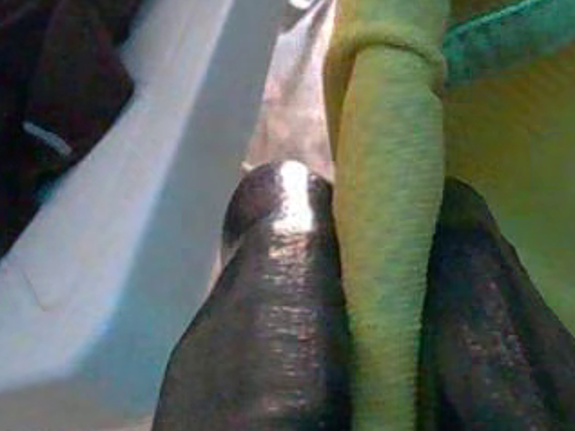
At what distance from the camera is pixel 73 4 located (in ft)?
1.442

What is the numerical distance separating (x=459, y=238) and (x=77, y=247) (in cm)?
30.5

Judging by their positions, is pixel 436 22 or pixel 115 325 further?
pixel 115 325

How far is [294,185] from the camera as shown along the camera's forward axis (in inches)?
2.96

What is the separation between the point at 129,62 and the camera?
1.488 feet

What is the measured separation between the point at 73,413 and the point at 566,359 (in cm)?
29.6

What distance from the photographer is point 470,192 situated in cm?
7.7

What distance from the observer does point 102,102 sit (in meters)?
0.416

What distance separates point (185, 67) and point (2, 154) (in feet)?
0.377

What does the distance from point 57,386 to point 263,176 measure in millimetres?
248

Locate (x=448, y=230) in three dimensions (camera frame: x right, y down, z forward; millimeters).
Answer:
(15, 1, 70)

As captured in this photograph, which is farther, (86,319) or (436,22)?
(86,319)

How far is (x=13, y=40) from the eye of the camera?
454 millimetres

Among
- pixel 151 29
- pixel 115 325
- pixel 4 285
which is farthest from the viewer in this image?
pixel 151 29

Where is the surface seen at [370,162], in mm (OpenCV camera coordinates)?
(8, -5, 68)

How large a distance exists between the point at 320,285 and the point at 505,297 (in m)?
0.016

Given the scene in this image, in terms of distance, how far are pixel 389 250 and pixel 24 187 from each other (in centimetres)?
37.6

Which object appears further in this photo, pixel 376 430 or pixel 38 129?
pixel 38 129

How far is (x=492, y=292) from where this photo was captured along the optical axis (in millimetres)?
63

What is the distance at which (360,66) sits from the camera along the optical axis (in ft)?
0.238

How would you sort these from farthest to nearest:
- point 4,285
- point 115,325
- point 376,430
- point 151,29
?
point 151,29
point 4,285
point 115,325
point 376,430

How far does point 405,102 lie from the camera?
0.070 m

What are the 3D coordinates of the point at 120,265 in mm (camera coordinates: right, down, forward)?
(-70, 20, 314)
